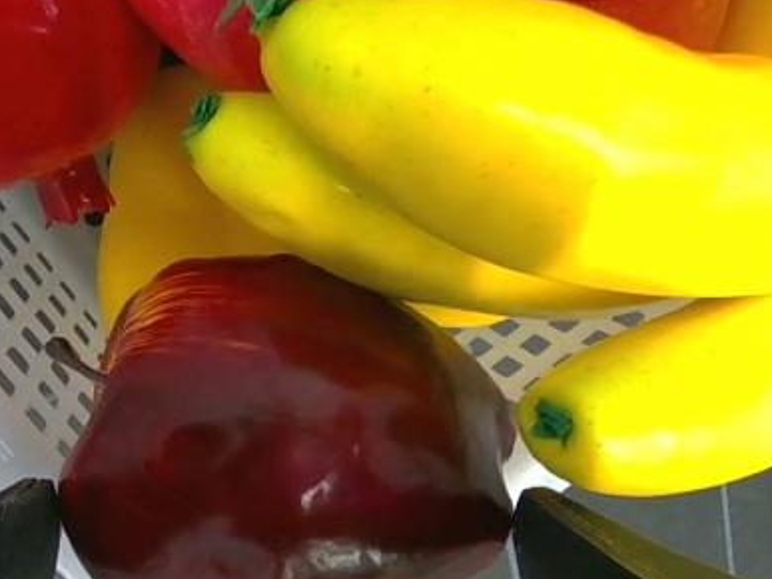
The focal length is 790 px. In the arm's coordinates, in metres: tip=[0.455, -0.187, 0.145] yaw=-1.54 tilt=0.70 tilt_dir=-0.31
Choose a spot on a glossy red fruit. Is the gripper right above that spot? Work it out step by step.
Glossy red fruit: pixel (282, 478)
Where the gripper would land: (285, 493)
Gap right in the picture ≈ -0.009 m
Gap up in the picture ≈ 0.014 m
Picture right, in the arm's axes = (cos(yaw), sin(yaw)) = (cos(-1.54), sin(-1.54)) = (0.031, -1.000)
Picture up, in the arm's axes = (-sin(yaw), cos(yaw)) = (1.000, 0.031)
Move = gap right × picture right + gap up × picture up = -0.009 × (0.031, -1.000) + 0.014 × (1.000, 0.031) = (0.014, 0.009) m
Goal = tip + move = (0.455, -0.187) + (0.014, 0.009) = (0.469, -0.178) m
Distance to move = √(0.014² + 0.009²) = 0.017 m
Lined up (within 0.02 m)? 0.017 < 0.02, so yes
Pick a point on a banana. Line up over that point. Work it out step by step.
Banana: pixel (250, 154)
Where the gripper would land: (285, 493)
Gap right in the picture ≈ -0.010 m
Gap up in the picture ≈ 0.060 m
Picture right, in the arm's axes = (cos(yaw), sin(yaw)) = (cos(-1.54), sin(-1.54)) = (0.031, -1.000)
Picture up, in the arm's axes = (-sin(yaw), cos(yaw)) = (1.000, 0.031)
Move = gap right × picture right + gap up × picture up = -0.010 × (0.031, -1.000) + 0.060 × (1.000, 0.031) = (0.060, 0.012) m
Goal = tip + move = (0.455, -0.187) + (0.060, 0.012) = (0.515, -0.175) m
Distance to move = √(0.060² + 0.012²) = 0.061 m
Lined up before the move (within 0.02 m)? 0.061 ≥ 0.02, so no
